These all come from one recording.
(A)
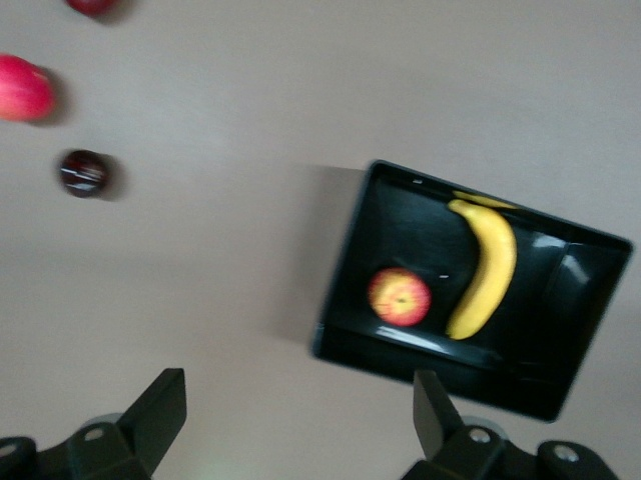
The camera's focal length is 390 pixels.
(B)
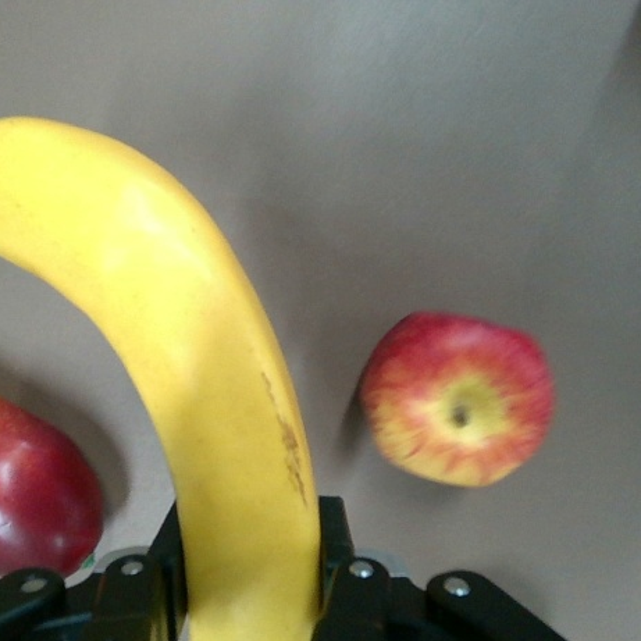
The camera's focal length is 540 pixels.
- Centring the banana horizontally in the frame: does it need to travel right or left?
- right
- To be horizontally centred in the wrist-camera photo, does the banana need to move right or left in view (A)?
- left
